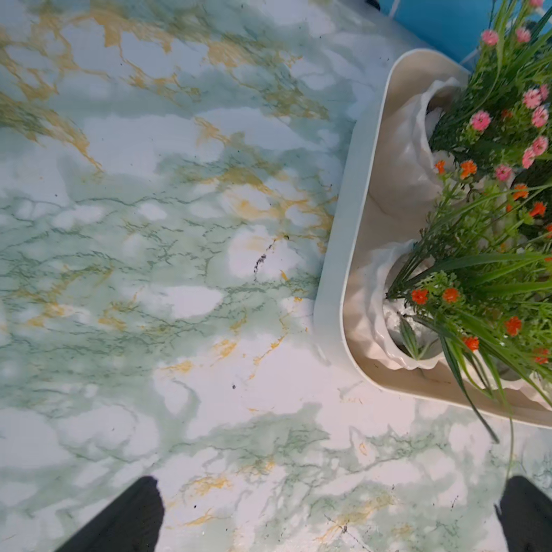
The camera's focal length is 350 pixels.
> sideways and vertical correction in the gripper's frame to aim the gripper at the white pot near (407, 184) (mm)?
right 68 millimeters, then up 34 millimeters
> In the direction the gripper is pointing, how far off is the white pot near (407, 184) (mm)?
roughly 233 millimeters
